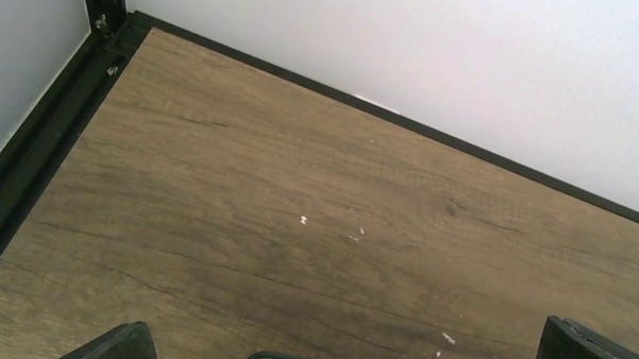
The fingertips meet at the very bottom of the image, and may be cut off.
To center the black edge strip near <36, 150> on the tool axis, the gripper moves 0.266 metres left and 0.043 metres down.
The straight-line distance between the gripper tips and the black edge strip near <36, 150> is 0.378 metres.
